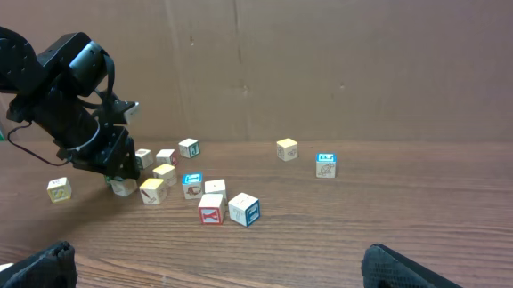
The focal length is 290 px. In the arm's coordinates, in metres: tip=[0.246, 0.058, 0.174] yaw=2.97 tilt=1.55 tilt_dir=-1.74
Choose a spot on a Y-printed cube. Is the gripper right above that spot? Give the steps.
Y-printed cube: pixel (244, 203)
Where the gripper would land: below the image
Offset right in the image ≈ 0.005 m
Offset up in the image ≈ 0.248 m
Image right, in the arm's axes = (cos(yaw), sin(yaw)) = (cos(2.97), sin(2.97)) = (-0.985, 0.171)
Image up, in the arm's axes = (-sin(yaw), cos(yaw)) = (-0.171, -0.985)
Move = offset right * image right + offset up * image up = 0.005 * (-0.985, 0.171) + 0.248 * (-0.171, -0.985) = (-0.047, -0.243) m
New position = tip + move = (0.246, 0.058) + (-0.047, -0.243) = (0.199, -0.185) m
Length of the move = sqrt((-0.047)^2 + (-0.243)^2) = 0.248 m
Lined up (within 0.02 m)? 0.248 >= 0.02, so no
